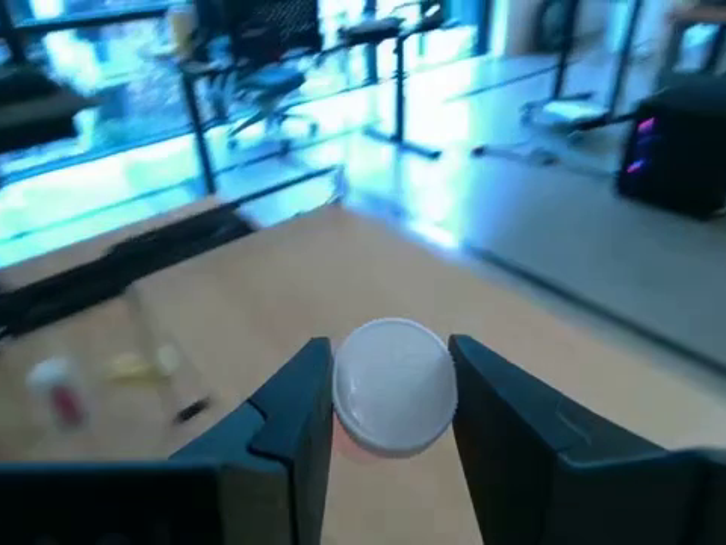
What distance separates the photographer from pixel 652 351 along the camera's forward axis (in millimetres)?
1664

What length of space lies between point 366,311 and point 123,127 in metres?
3.394

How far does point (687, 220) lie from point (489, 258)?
3.450ft

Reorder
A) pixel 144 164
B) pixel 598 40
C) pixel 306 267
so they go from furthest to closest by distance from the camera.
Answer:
pixel 598 40
pixel 144 164
pixel 306 267

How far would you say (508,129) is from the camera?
352.1 centimetres

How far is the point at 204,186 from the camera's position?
9.287 ft

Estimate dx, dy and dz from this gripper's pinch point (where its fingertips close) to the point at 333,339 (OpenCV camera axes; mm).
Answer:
(-25, 22, 190)

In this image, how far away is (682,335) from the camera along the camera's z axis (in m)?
1.726

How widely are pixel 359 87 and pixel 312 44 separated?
148.1cm

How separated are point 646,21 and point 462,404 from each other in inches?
159.91

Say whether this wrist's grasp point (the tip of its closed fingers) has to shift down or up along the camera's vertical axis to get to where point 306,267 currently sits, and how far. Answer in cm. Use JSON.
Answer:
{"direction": "up", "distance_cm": 2.3}

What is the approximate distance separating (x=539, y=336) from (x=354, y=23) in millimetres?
2964

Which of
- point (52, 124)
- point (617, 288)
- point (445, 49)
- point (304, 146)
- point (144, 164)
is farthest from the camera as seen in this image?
point (445, 49)

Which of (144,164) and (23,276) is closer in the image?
(23,276)

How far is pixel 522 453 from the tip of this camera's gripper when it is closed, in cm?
4.5

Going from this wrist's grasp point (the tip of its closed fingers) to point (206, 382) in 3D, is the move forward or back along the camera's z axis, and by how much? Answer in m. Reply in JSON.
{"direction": "forward", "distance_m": 0.162}

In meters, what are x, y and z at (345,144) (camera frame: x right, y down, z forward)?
(-0.124, -0.892, 3.417)

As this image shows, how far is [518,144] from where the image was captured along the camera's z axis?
10.753 ft

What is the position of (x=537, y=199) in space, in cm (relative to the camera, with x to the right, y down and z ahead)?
(93.0, -39.2, 264.0)

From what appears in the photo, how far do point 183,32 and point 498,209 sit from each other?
176.2cm

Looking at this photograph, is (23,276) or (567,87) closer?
(23,276)

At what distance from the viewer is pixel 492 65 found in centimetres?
474.8

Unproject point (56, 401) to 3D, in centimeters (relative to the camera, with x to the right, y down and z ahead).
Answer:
(-27.2, 11.5, 42.1)

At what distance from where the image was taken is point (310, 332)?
30.4 centimetres

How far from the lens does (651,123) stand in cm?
238.8

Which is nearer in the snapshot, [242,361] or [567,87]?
[242,361]

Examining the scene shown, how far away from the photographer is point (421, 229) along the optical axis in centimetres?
241.7
